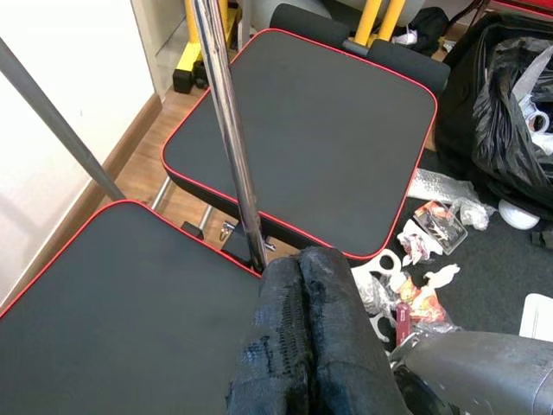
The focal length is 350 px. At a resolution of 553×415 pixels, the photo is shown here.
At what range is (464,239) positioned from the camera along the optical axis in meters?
0.865

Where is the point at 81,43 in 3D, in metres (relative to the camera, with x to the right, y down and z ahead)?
(-0.380, -0.310, 0.670)

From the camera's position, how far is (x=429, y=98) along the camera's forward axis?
1.548 feet

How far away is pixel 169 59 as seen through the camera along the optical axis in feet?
3.586

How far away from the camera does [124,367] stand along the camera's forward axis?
279 mm

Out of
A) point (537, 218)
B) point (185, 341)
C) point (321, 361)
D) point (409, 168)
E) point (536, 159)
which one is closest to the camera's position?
point (321, 361)

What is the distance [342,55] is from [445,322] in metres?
0.592

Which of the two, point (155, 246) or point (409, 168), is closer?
point (155, 246)

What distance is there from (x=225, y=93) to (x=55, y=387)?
0.851 ft

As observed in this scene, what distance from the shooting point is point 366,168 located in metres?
0.399

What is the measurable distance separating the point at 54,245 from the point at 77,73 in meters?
0.375

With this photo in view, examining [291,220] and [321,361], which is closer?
[321,361]

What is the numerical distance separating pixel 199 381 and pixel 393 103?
38.9 cm

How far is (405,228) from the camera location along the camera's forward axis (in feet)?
2.740

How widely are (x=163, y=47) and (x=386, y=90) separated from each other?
2.952ft

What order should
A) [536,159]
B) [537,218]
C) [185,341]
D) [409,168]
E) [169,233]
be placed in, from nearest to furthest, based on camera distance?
[185,341] → [169,233] → [409,168] → [536,159] → [537,218]

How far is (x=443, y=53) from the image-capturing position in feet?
4.060

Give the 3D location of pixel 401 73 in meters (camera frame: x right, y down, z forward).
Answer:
(0.174, -0.187, 0.498)

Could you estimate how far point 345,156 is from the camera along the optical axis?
0.404 m

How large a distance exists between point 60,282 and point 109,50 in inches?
24.79

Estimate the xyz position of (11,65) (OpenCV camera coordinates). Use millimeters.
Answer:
(-267, -139, 349)

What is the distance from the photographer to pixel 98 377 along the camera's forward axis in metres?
0.275

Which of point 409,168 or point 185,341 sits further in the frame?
point 409,168
